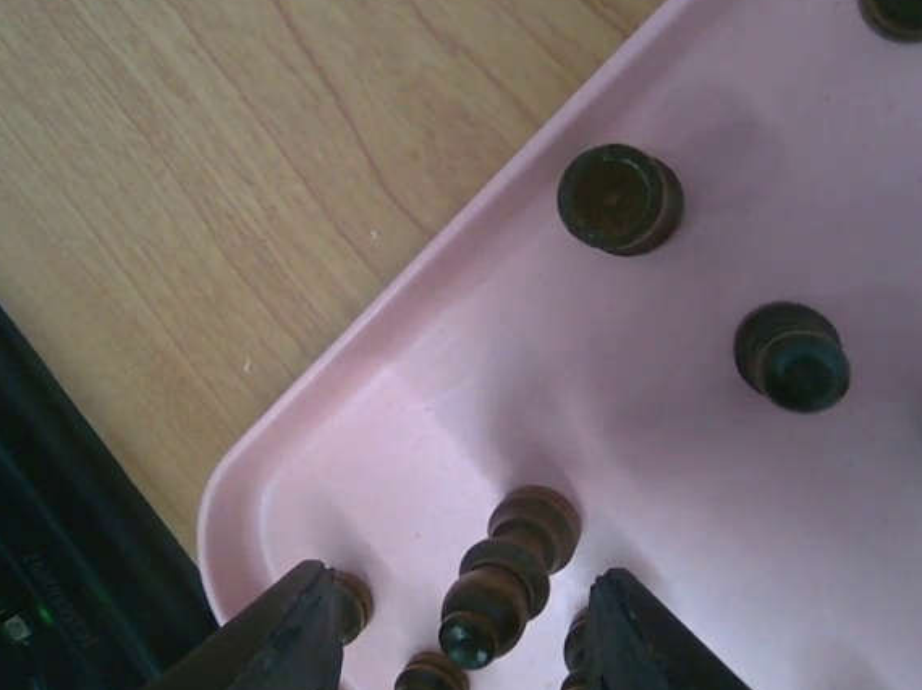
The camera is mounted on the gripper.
Is the TCP nearer the dark brown pawn near column 502, row 590 or the pink tray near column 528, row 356? Answer: The dark brown pawn
